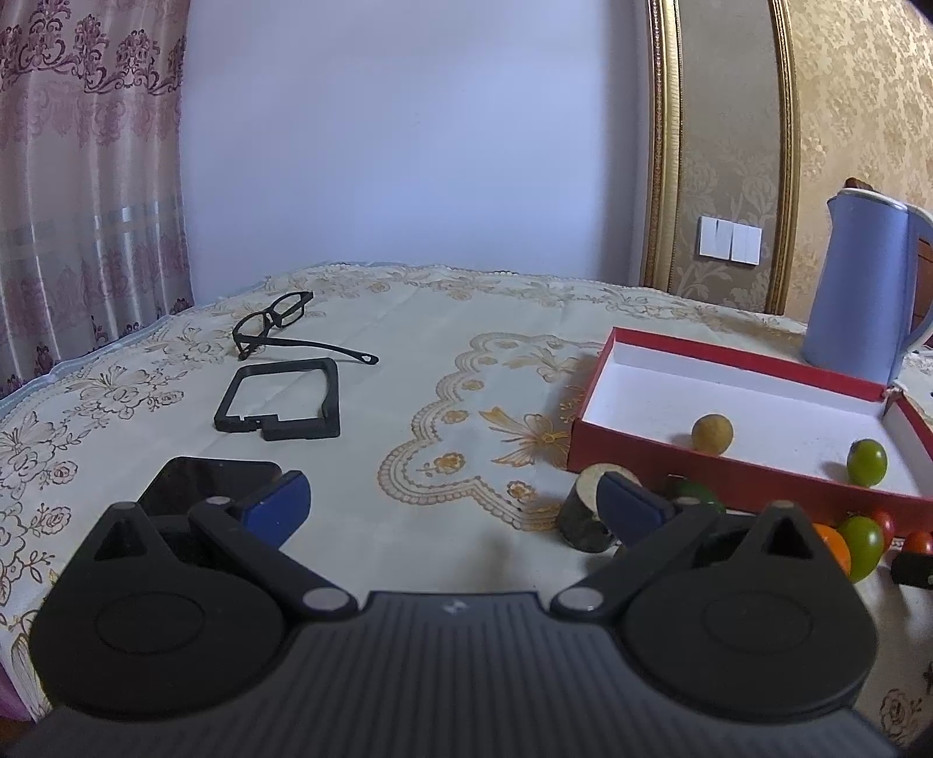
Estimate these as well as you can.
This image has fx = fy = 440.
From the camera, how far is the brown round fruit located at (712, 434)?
238 mm
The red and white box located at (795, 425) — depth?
277 mm
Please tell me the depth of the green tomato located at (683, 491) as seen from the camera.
192 mm
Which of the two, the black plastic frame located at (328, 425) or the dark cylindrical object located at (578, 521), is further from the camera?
the black plastic frame
